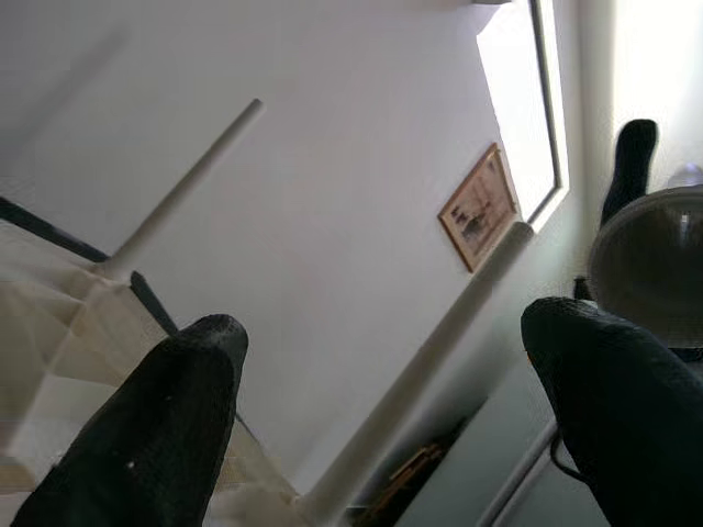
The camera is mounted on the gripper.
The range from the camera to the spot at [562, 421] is 3 inches.
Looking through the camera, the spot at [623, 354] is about 3 inches away.
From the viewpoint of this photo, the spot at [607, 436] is 3 inches away.
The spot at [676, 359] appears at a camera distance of 3 inches.
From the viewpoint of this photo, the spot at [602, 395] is 3 inches away.
